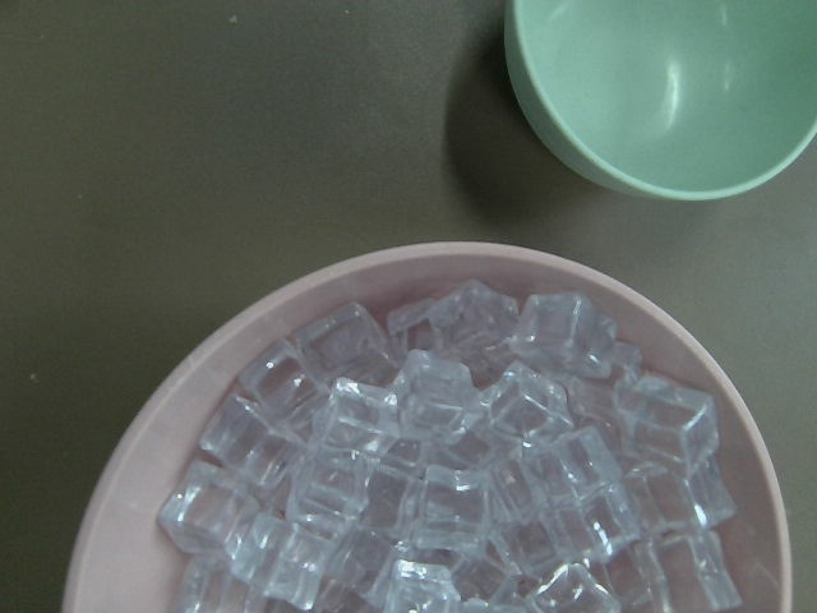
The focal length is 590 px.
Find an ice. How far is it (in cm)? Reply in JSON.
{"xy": [563, 335], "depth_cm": 17.8}
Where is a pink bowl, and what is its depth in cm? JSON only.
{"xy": [125, 565], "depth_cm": 17.0}
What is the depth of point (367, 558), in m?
0.203
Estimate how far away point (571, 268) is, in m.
0.164
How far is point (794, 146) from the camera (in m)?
0.224
